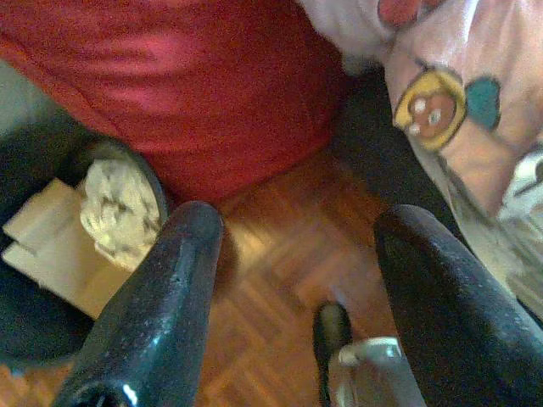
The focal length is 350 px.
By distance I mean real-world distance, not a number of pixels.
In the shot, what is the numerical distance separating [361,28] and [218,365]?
590mm

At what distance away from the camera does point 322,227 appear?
2.214ft

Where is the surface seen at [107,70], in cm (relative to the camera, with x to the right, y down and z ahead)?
(-13.7, -11.3, 28.6)

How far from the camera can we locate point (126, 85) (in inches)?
12.21

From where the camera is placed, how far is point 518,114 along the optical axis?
0.921 ft

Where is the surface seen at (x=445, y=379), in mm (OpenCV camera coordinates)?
(34, 34, 65)

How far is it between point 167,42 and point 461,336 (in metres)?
0.304

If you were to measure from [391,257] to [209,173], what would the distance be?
0.454m

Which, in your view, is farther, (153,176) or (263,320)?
(263,320)

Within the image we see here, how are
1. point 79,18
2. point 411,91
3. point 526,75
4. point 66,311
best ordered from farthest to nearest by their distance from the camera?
point 66,311 → point 411,91 → point 526,75 → point 79,18

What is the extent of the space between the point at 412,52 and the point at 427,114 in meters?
0.058

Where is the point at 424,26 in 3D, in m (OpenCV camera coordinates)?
(0.137, -0.158, 0.297)

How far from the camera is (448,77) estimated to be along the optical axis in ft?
0.957

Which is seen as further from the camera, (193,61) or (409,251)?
(193,61)

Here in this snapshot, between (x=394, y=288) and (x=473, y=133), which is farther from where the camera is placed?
(x=473, y=133)

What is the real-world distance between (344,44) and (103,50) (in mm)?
221

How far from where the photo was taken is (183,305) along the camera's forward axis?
0.062 metres

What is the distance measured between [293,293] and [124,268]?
0.306 metres

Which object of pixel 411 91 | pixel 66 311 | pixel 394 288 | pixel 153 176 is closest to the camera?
pixel 394 288

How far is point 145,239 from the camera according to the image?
0.530 metres

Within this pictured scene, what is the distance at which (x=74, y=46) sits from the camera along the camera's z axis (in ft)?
0.837

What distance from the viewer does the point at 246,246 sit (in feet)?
2.220

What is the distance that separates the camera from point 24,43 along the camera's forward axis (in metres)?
0.253
